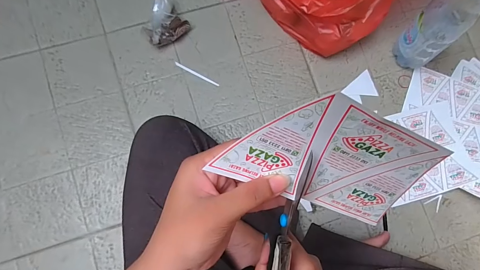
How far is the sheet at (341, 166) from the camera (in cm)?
17.6
